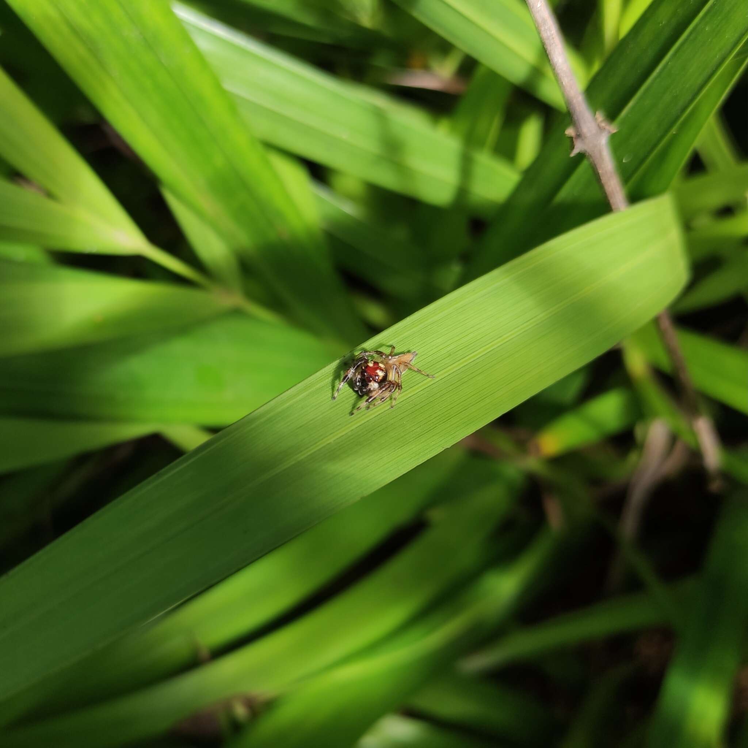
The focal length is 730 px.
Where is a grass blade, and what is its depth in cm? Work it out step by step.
Pixel: (346, 122)
Edges: (178, 14), (501, 199)
Apparent size = √((501 - 178)² + (199 - 14)²) = 372 px
Actual size ≈ 5.4 cm
Depth = focal length · actual size / apparent size = 730 · 5.4 / 372 = 10.6 cm
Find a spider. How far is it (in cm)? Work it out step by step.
Pixel: (378, 376)
Edges: (332, 397), (417, 354)
Apparent size = √((417 - 332)² + (397 - 354)²) = 95 px
Actual size ≈ 1.0 cm
Depth = focal length · actual size / apparent size = 730 · 1.0 / 95 = 7.7 cm
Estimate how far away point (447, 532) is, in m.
0.132
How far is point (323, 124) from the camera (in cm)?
10.5
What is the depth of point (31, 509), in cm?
14.0
